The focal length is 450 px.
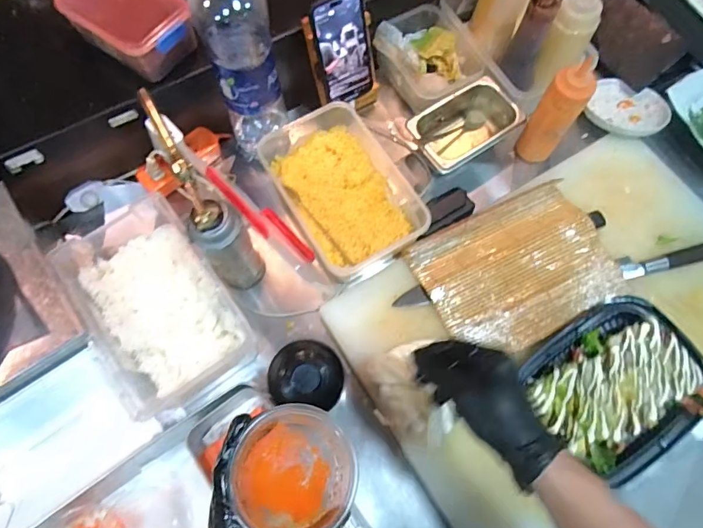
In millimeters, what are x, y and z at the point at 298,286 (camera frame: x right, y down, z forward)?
(-82, 35, 692)

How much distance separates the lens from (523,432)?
14.73 inches

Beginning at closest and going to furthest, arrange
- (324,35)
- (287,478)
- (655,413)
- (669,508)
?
(287,478) < (655,413) < (324,35) < (669,508)

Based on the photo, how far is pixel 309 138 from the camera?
711 millimetres

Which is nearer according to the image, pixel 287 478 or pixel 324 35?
pixel 287 478

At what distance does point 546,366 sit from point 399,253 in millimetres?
251

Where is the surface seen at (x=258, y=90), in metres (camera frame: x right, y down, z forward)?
(-0.122, -0.227, 0.593)

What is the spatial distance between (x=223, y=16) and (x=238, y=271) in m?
0.307

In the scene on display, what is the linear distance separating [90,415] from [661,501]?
5.035 ft

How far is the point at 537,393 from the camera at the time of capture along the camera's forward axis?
0.558 meters

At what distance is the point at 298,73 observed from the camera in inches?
31.73

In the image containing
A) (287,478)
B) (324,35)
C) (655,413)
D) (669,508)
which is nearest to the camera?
(287,478)

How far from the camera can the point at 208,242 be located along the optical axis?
0.526 m

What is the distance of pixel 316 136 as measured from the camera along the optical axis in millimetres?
711

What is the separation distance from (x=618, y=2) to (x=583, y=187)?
1.028ft

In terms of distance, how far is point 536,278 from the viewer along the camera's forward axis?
0.646 m

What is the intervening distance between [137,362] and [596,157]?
745mm

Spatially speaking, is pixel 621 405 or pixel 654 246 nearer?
pixel 621 405

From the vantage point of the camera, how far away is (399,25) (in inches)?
29.55

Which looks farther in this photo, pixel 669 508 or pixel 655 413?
pixel 669 508

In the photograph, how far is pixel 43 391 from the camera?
572mm

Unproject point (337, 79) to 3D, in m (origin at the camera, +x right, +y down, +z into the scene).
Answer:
(-0.022, -0.279, 0.688)

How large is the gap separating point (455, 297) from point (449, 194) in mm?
173
